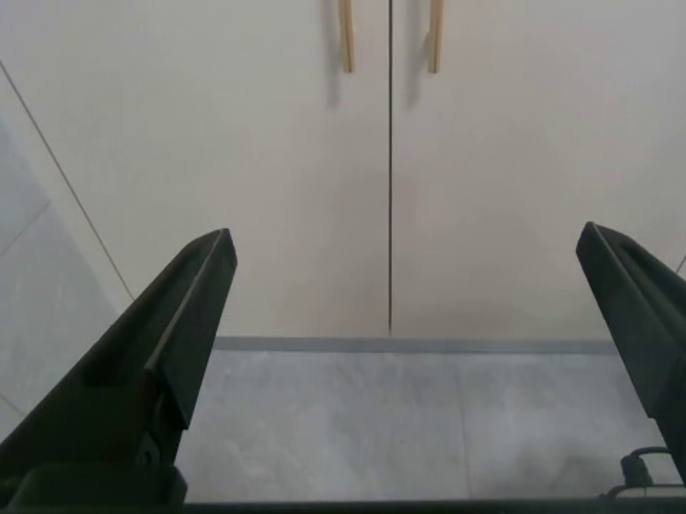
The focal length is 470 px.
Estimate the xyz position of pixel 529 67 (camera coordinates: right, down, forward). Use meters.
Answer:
(0.183, -0.186, 0.438)

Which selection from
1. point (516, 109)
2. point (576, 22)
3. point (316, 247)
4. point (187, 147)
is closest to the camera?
point (576, 22)

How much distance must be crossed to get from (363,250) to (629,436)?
536 mm

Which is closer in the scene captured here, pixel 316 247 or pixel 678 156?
pixel 678 156

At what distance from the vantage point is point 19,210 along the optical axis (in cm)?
56.6

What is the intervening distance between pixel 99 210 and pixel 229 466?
0.430 meters

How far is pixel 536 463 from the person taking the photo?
69.1 centimetres

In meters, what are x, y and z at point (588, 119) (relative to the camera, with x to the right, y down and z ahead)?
(0.260, -0.147, 0.467)

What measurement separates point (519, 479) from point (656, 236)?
410mm

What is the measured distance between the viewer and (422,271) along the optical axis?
64.7cm

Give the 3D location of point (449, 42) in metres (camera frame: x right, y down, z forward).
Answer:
(0.102, -0.205, 0.429)

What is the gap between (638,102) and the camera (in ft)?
1.472

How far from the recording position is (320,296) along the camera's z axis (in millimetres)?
700

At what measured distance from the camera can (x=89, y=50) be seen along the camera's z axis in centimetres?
47.5

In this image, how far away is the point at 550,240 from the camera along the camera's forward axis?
1.923 feet

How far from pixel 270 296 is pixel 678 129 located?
0.565 m

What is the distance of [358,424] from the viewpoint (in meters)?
0.762

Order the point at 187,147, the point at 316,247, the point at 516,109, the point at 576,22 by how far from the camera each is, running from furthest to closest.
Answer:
the point at 316,247, the point at 187,147, the point at 516,109, the point at 576,22

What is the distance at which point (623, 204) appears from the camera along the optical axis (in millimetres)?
535

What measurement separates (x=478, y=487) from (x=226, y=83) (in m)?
0.652

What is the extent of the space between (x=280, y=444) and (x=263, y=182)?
17.18 inches

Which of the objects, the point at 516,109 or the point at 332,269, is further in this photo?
the point at 332,269

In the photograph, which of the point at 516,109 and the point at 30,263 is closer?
the point at 516,109
